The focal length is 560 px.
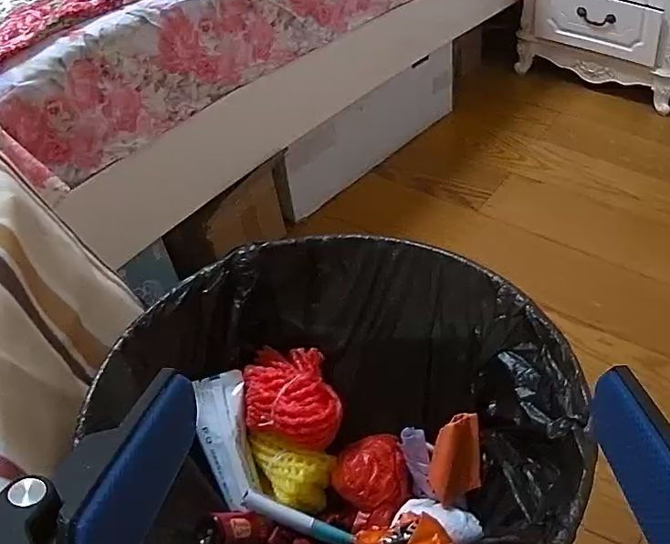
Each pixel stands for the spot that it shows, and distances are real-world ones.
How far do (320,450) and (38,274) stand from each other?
0.757 ft

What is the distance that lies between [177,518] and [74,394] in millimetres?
104

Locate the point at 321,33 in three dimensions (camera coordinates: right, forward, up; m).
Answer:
(-0.032, 0.994, 0.447)

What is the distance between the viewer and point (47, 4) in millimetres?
676

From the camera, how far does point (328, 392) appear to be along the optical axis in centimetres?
35.0

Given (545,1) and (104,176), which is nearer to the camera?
(104,176)

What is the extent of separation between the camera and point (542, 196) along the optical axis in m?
1.248

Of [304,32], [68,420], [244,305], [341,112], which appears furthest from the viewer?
[341,112]

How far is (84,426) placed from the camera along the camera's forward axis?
0.922 ft

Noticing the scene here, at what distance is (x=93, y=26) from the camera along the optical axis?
2.196ft

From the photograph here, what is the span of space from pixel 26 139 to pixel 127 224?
24.0 centimetres

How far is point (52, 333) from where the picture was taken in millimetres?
354

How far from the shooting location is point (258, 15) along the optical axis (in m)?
0.860

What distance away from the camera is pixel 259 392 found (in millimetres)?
348

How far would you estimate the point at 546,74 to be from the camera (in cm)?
169.0

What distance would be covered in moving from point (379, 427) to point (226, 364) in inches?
4.34

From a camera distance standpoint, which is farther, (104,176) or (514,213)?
(514,213)

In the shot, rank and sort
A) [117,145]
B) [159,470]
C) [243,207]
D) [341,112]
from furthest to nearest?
[341,112] → [243,207] → [117,145] → [159,470]

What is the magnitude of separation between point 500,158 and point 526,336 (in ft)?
3.828

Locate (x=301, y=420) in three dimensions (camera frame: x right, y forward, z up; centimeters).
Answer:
(-2.1, 33.5, -9.0)

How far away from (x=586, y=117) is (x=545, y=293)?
2.438 ft

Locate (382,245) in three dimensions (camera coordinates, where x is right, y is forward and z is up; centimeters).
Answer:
(3.1, 36.3, 1.7)

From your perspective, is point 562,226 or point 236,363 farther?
point 562,226
